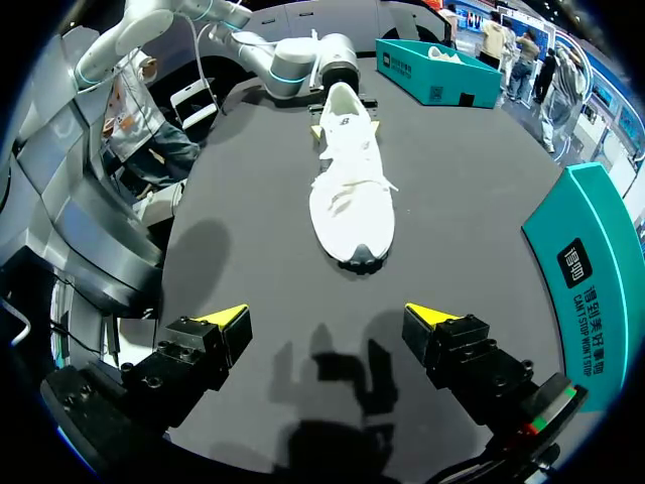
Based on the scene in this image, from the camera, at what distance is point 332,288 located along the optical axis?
0.248m

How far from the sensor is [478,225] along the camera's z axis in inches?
10.24

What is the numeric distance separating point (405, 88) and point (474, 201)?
44.6cm

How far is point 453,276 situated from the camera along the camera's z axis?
23.0 cm

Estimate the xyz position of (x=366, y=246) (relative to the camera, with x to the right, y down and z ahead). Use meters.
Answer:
(0.043, 0.014, 0.217)

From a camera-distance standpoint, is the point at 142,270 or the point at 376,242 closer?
the point at 376,242

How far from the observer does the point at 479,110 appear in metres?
0.440

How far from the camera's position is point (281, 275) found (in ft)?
0.872

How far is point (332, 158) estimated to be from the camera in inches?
10.24

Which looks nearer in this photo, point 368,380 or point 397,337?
point 368,380

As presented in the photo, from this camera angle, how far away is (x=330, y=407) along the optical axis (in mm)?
174

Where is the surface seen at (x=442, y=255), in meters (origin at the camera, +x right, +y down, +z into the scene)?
(0.154, 0.030, 0.247)

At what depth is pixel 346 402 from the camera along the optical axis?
0.175 metres

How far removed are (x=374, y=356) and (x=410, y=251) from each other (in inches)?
5.38

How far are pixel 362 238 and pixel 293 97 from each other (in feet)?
1.843

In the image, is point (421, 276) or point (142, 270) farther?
point (142, 270)

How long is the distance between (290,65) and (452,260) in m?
0.526
